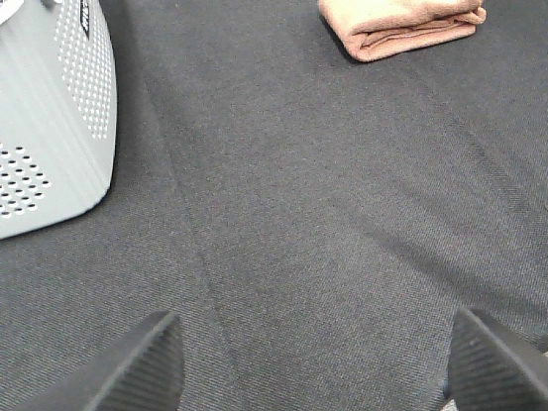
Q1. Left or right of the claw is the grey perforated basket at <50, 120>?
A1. left

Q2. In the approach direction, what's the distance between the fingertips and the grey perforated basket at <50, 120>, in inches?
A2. ~9.9 inches

